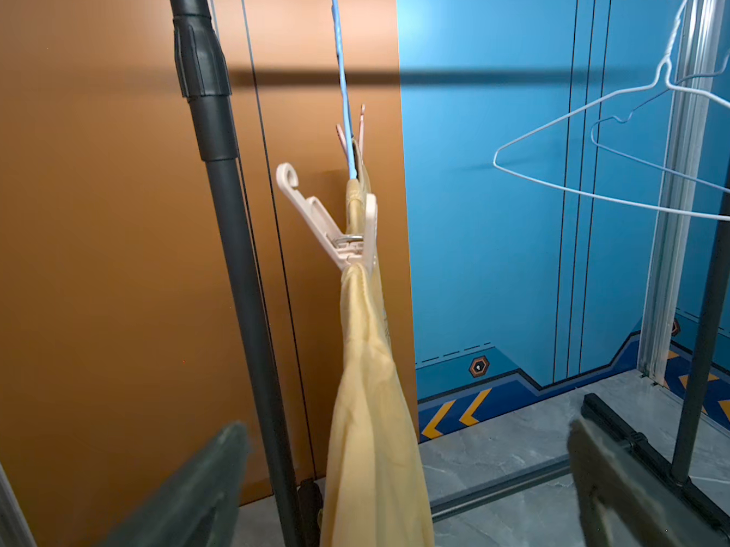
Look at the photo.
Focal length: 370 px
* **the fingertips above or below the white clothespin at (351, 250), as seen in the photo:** below
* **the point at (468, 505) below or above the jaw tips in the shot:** below
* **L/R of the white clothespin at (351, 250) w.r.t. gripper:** left
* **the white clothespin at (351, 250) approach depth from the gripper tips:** 3.7 in
